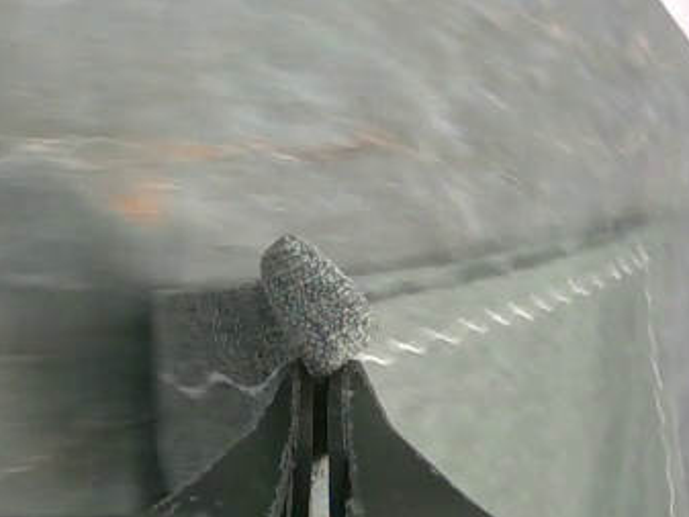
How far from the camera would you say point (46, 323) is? Approx. 19.1 centimeters.
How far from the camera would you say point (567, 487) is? Approx. 39.3 centimeters.
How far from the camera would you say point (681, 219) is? Approx. 56.1 centimeters.
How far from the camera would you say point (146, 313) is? Approx. 21.3 centimeters.
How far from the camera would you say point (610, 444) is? Approx. 43.5 centimeters.
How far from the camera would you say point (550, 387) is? Approx. 38.4 centimeters.
